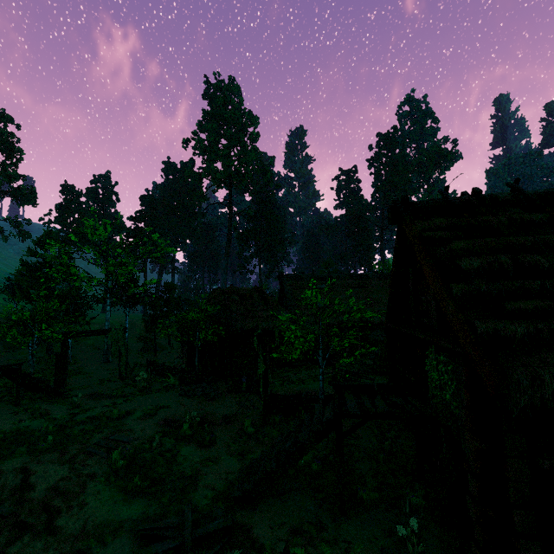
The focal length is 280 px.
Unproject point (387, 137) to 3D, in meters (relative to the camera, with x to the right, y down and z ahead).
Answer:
(25.06, -31.75, 62.91)

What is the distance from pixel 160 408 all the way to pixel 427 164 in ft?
233

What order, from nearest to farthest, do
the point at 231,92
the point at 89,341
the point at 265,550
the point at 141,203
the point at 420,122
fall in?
the point at 265,550
the point at 89,341
the point at 141,203
the point at 231,92
the point at 420,122

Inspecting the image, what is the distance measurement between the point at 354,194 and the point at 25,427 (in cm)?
6742

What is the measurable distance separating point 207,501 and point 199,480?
93cm

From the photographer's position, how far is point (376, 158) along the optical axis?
64688 millimetres

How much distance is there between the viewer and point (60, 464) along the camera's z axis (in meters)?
8.48

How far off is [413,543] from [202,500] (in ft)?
15.4

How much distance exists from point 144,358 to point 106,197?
4542 cm

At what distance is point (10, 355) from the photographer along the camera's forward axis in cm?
3061

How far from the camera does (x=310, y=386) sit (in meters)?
16.1

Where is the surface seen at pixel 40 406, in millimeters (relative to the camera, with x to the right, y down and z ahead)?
(-11492, 6281, 13445)

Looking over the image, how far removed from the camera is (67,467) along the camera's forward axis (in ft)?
27.3

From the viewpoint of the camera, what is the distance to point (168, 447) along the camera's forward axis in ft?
29.9

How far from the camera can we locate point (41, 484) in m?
7.52

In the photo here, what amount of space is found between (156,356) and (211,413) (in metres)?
20.6

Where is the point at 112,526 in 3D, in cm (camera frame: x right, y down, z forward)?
(-370, 561, 622)

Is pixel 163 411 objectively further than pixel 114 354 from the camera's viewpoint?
No

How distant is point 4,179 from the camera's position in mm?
39906

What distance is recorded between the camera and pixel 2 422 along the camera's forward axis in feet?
37.6

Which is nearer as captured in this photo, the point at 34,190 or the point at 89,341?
the point at 89,341

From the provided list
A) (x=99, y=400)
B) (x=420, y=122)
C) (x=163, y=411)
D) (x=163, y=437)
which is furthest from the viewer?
(x=420, y=122)

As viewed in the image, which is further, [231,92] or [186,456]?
[231,92]
